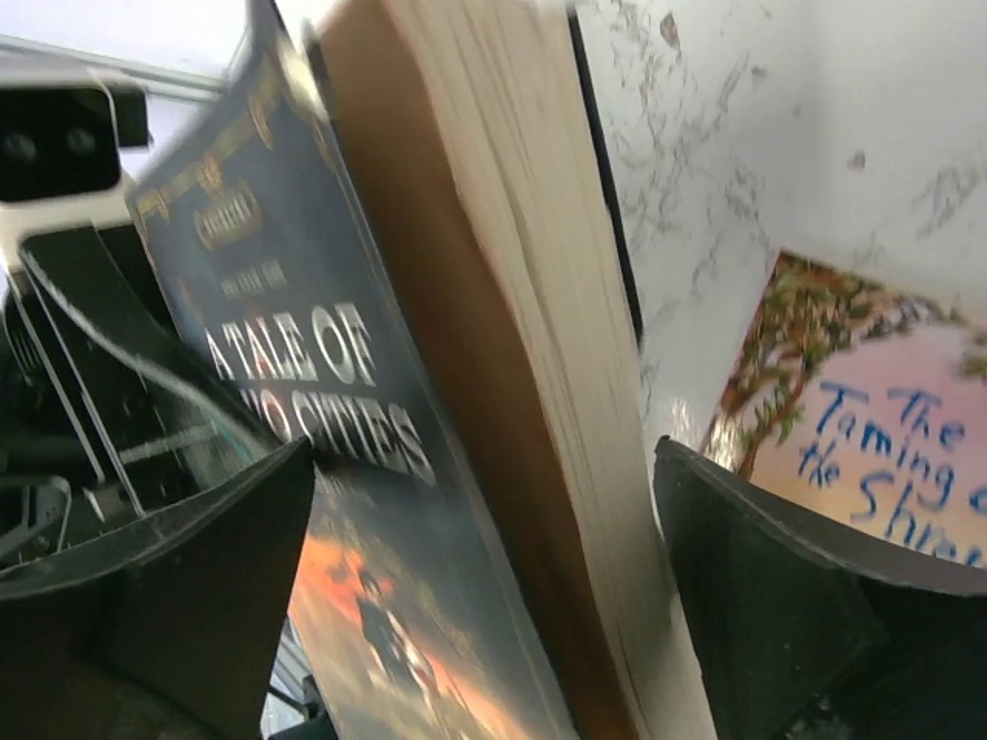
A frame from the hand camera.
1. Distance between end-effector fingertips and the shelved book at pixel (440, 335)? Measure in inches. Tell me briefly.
Something like 2.4 inches.
